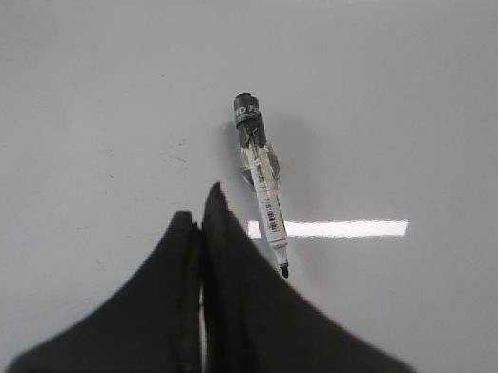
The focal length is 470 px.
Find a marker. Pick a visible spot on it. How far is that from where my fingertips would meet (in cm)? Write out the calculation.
Where the fingertips would meet: at (204, 272), depth ≈ 11.6 cm
Marker: at (259, 158), depth ≈ 34.8 cm
Ahead = object depth − fingertip depth = 34.8 − 11.6 = 23.2 cm
Right of the fingertips ≈ 4.0 cm
Down from the fingertips ≈ -1.8 cm
Straight-line distance = √(ahead² + right² + down²) = √(23.2² + 4.0² + (-1.8)²) = 23.6 cm
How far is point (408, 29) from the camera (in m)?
0.40
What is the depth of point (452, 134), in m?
0.37
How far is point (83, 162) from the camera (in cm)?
37.7
